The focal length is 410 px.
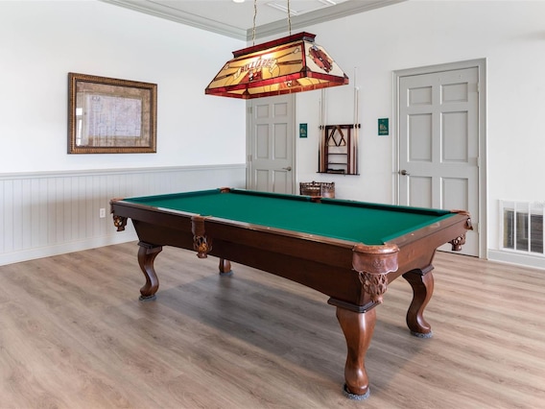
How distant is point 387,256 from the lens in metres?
1.66

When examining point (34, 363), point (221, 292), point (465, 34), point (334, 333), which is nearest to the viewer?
point (34, 363)

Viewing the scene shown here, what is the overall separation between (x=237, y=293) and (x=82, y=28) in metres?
3.53

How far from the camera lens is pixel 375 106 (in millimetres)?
5140

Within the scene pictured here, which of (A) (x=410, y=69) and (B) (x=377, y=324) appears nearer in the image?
(B) (x=377, y=324)

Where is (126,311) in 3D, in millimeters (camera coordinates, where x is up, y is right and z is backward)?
(-774, -1059, -2946)

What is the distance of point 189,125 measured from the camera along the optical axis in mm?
5855

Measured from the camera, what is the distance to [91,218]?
4.87 m

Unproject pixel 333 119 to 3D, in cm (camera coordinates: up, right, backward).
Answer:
(114, 82, -556)

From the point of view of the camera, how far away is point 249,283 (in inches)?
142

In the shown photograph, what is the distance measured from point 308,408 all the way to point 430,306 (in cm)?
159

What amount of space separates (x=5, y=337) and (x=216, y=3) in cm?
434

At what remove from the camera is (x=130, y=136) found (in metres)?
5.12

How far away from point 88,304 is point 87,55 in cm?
304

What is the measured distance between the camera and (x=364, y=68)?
17.1 ft

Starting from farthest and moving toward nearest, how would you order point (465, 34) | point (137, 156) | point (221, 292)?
point (137, 156), point (465, 34), point (221, 292)

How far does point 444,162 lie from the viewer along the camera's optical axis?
4.65 metres

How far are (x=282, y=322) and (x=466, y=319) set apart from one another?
1.26 m

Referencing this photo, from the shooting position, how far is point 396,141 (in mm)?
5001

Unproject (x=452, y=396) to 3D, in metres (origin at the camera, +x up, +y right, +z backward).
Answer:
(-0.90, 0.84, -1.95)

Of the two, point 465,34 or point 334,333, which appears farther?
point 465,34

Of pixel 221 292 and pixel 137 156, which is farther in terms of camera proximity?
pixel 137 156

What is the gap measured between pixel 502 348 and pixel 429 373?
0.61m
